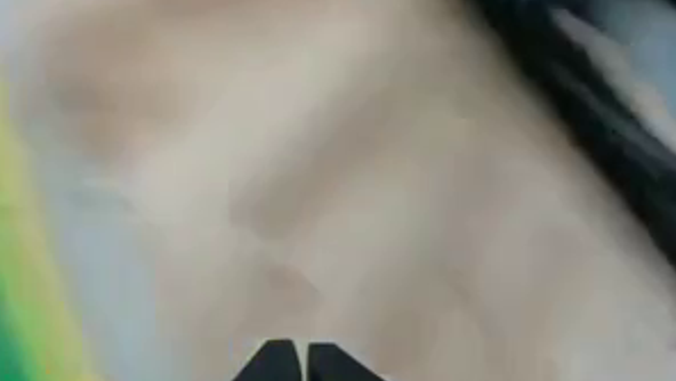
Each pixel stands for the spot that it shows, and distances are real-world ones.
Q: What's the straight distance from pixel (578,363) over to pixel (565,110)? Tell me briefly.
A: Looks like 18.9 cm.
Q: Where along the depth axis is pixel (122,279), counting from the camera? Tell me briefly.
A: Pixel (122,279) sits about 25.0 cm away.
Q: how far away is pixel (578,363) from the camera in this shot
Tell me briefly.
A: About 41.8 cm from the camera.
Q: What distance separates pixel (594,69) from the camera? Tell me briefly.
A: Maybe 54.9 cm.
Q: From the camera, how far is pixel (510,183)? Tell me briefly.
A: About 45.3 cm from the camera.
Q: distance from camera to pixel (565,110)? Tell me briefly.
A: 53.3 cm, roughly.
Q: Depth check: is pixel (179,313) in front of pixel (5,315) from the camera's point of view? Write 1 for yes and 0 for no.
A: 0
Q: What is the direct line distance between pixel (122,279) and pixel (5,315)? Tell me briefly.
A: Roughly 4.7 cm.
